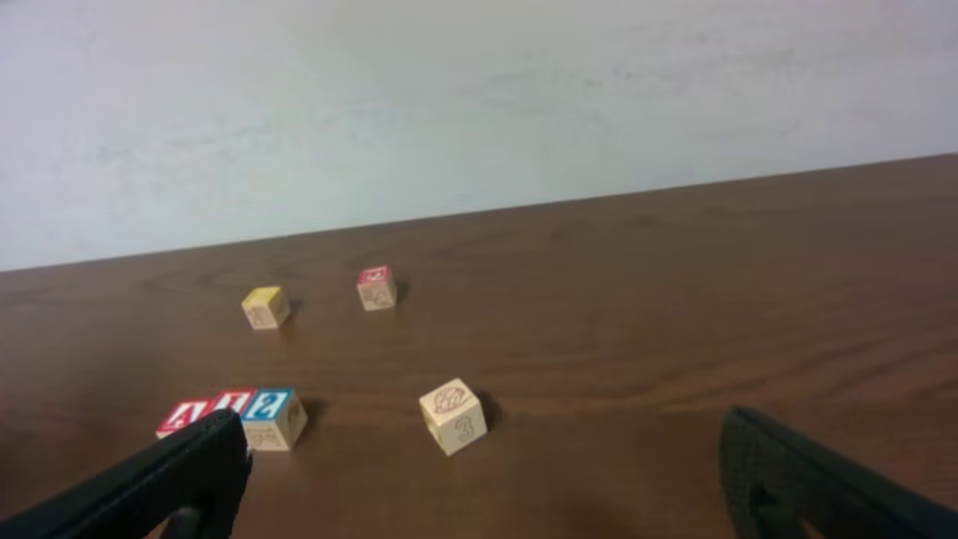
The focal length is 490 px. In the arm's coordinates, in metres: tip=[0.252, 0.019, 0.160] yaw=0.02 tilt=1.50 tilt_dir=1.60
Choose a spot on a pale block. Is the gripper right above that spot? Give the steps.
Pale block: pixel (451, 404)
Going straight down, the gripper lands: below the picture
Offset right in the picture: about -0.045 m
Offset up in the picture: about 0.159 m
Picture right, in the arm's axes = (cos(yaw), sin(yaw)) = (cos(0.02), sin(0.02)) = (1.000, 0.020)
Picture up, in the arm's axes = (-sin(yaw), cos(yaw)) = (-0.020, 1.000)
Move = offset right * picture right + offset up * picture up = -0.045 * (1.000, 0.020) + 0.159 * (-0.020, 1.000) = (-0.048, 0.158) m
New position = tip + move = (0.252, 0.019) + (-0.048, 0.158) = (0.204, 0.177) m
Distance to move = sqrt((-0.048)^2 + 0.158^2) = 0.165 m
Lined up (within 0.02 m)? 0.165 >= 0.02, so no
